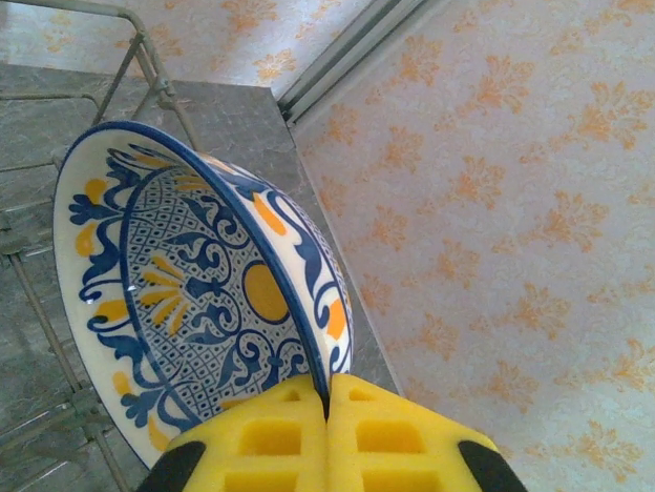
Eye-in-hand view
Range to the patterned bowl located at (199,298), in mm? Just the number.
152

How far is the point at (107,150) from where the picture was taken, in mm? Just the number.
119

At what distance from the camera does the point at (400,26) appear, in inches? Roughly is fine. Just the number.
17

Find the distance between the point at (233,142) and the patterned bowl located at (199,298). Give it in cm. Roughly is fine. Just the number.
31

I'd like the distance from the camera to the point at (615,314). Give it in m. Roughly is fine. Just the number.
0.36

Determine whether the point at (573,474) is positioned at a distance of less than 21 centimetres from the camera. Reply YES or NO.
NO

